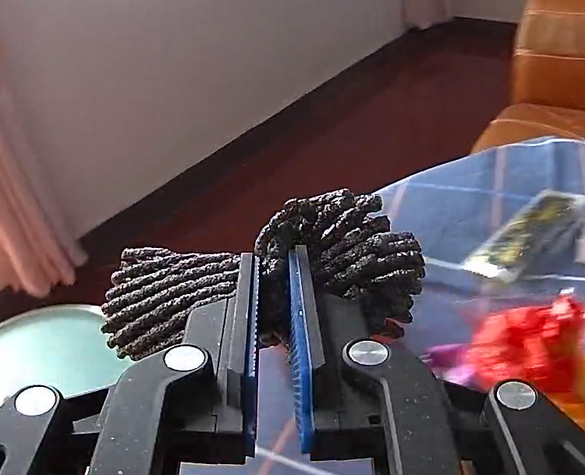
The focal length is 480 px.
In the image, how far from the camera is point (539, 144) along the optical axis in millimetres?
444

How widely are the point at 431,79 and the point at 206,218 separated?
1280mm

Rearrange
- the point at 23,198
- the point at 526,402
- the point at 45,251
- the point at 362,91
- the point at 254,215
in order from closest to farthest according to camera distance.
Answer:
the point at 526,402
the point at 23,198
the point at 45,251
the point at 254,215
the point at 362,91

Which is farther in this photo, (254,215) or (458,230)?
(254,215)

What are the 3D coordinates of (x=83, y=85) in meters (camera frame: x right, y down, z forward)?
(-0.555, -0.388, 1.146)

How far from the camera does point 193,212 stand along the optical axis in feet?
4.997

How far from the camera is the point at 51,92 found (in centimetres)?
108.0

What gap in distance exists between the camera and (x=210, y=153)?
5.219 feet

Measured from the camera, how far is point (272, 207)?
1505 mm

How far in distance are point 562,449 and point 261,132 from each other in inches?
68.18

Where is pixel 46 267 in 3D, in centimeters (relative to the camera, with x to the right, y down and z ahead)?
(-60.7, 9.5, 109.4)

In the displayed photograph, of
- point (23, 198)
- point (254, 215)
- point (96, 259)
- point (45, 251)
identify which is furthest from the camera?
point (254, 215)

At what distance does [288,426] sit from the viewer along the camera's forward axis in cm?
27.2

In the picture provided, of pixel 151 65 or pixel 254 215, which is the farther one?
pixel 254 215

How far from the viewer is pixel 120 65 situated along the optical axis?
120.9 cm

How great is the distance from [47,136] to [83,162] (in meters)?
0.138

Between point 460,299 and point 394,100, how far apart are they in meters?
1.785

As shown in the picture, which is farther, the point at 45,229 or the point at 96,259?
the point at 96,259

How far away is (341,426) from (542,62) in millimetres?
1095

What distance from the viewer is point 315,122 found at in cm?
191.0

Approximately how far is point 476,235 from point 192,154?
4.201 feet

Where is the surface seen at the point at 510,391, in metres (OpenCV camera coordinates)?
(0.037, 0.028, 0.074)

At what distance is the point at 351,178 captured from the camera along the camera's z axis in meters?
1.575
